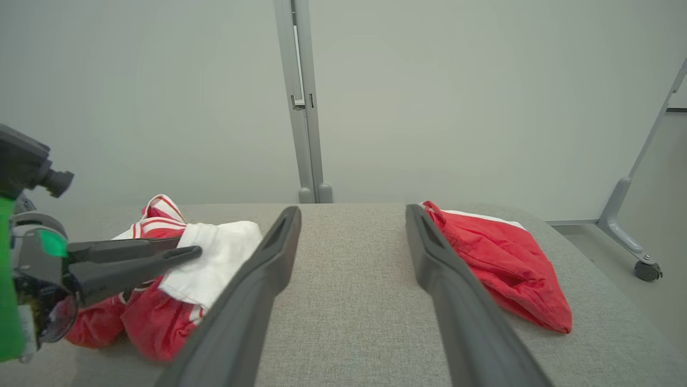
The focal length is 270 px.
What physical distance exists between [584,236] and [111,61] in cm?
145.7

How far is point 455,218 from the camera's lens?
0.323 metres

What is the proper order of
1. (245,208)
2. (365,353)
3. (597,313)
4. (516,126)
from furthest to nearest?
(516,126)
(245,208)
(597,313)
(365,353)

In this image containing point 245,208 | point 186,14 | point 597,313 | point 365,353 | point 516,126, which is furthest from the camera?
point 516,126

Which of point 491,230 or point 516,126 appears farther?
point 516,126

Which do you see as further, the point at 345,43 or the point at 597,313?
the point at 345,43

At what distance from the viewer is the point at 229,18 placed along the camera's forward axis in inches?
22.26

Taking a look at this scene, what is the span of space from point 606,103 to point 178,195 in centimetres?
119.8

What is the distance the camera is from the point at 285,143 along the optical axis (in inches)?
27.67

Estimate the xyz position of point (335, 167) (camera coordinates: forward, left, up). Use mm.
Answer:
(747, 19, 74)

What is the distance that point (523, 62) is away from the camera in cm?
60.0

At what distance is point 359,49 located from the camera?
60.0 centimetres

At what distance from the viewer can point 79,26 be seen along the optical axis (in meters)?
0.572

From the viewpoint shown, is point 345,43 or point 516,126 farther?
point 516,126

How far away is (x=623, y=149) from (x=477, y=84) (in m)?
0.476

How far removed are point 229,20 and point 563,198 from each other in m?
1.015

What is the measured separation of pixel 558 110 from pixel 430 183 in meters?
0.365

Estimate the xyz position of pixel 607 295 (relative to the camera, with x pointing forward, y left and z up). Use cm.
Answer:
(27.8, -29.5, -11.3)

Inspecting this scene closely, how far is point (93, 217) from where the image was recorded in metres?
0.455

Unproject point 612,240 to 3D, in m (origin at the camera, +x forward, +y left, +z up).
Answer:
(0.838, -0.900, -0.155)

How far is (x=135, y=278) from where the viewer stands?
0.584 ft

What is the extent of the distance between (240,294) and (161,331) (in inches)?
7.49

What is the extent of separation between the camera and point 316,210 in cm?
44.3
